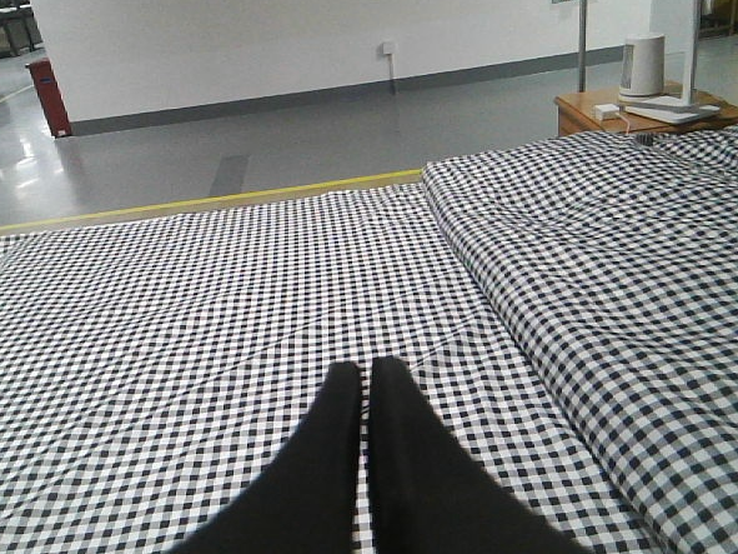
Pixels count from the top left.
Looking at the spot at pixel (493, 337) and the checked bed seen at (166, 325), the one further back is the checked bed seen at (166, 325).
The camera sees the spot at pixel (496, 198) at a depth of 48.1 inches.
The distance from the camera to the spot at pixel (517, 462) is 27.4 inches.
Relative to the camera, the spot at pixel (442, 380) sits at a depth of 32.9 inches.
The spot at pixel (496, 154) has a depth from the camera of 55.3 inches.
